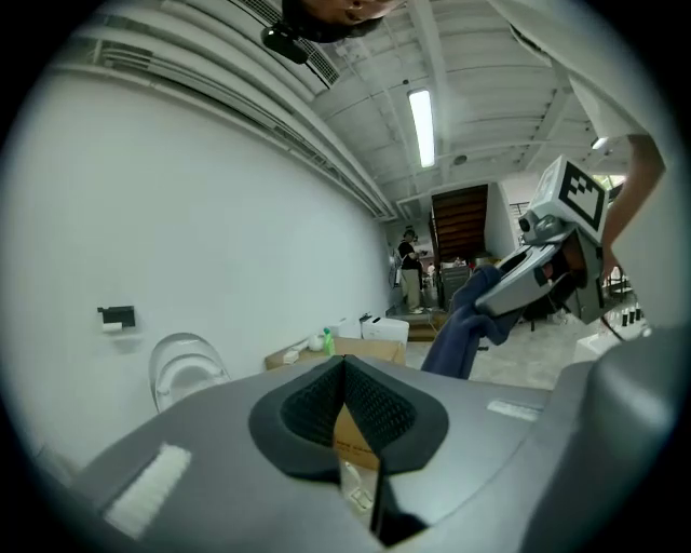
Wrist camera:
Does the camera see the spot at pixel (429, 415) at a greater distance than the spot at pixel (218, 338)?
a) No
b) Yes
a
the spot at pixel (455, 179) or the spot at pixel (350, 342) nearer to camera
a) the spot at pixel (350, 342)
b) the spot at pixel (455, 179)
a
From where the camera stands, is the spot at pixel (376, 130) or the spot at pixel (278, 281) closer?
a) the spot at pixel (278, 281)
b) the spot at pixel (376, 130)
a
Give me the range from the camera to the spot at pixel (297, 228).
a) 0.5 m
b) 1.5 m
c) 0.8 m
d) 0.3 m
b
